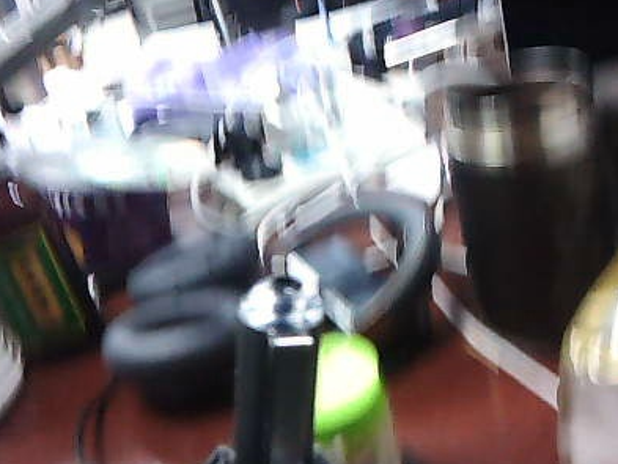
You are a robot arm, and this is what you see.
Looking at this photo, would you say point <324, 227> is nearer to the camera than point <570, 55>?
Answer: no
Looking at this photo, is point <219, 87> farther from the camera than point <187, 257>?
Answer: yes
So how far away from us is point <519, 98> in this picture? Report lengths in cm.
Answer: 36.9 cm
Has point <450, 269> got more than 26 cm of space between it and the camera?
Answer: yes
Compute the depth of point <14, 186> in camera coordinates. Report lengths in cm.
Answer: 50.6 cm
